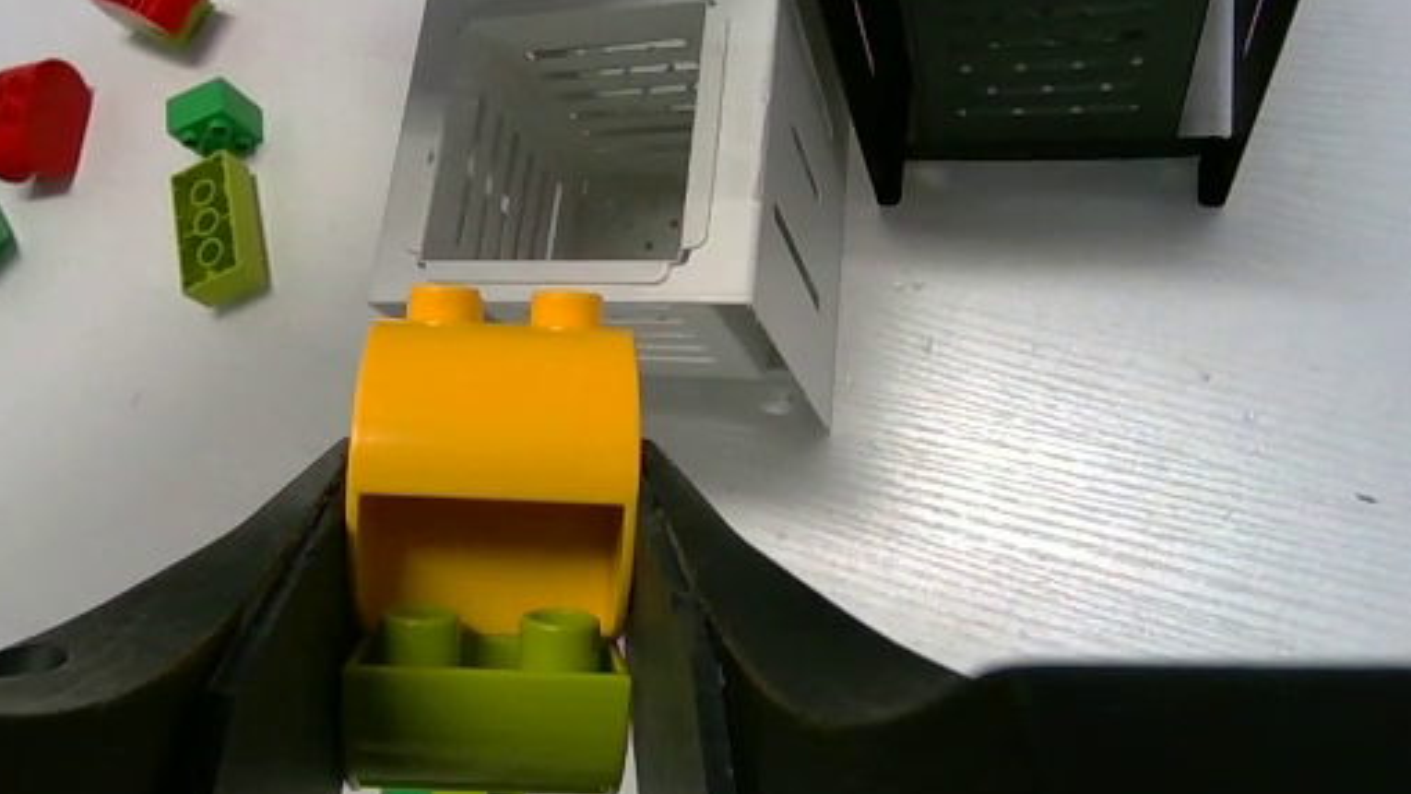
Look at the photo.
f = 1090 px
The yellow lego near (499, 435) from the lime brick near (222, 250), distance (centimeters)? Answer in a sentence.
The Euclidean distance from the yellow lego near (499, 435) to the lime brick near (222, 250) measures 38.5 centimeters.
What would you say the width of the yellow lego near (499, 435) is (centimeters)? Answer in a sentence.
A gripper closing on the yellow lego near (499, 435) needs an opening of about 3.2 centimeters.
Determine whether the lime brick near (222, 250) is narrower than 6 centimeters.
Yes.
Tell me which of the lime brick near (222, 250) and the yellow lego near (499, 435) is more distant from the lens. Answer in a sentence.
Of the lime brick near (222, 250) and the yellow lego near (499, 435), the one sitting further away is the lime brick.
